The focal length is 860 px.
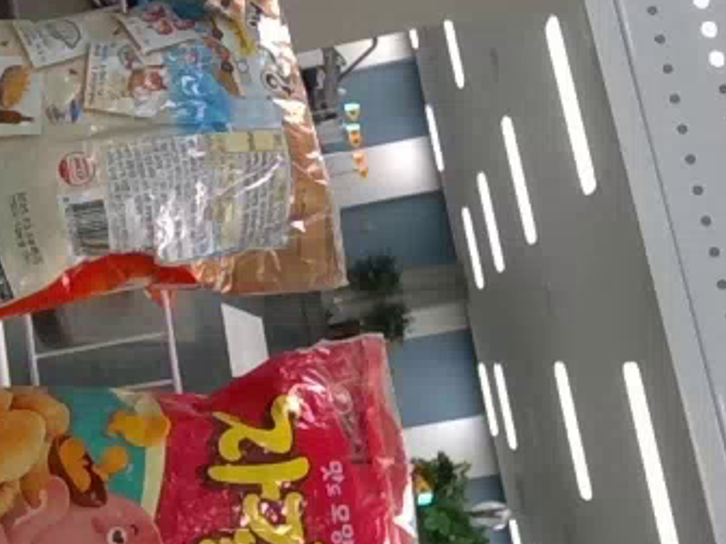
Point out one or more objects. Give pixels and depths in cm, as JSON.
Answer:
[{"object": "beige bag", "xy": [102, 170], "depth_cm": 36.4}]

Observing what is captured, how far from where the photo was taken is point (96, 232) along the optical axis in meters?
0.361

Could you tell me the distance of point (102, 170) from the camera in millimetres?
364

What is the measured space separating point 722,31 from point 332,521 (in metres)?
0.314

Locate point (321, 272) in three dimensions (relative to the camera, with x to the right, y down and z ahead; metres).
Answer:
(-0.021, 0.000, 0.419)

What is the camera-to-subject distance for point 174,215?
1.245 ft

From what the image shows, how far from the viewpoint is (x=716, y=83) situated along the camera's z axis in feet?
1.474

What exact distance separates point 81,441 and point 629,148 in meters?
0.302

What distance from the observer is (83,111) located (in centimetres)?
36.7

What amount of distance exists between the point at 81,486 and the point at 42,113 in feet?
0.532

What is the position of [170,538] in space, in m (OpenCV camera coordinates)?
(-0.080, 0.110, 0.349)

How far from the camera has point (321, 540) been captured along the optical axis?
1.212ft

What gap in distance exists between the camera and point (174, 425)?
37.1cm

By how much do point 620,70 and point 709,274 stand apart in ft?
0.368

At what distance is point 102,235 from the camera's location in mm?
362
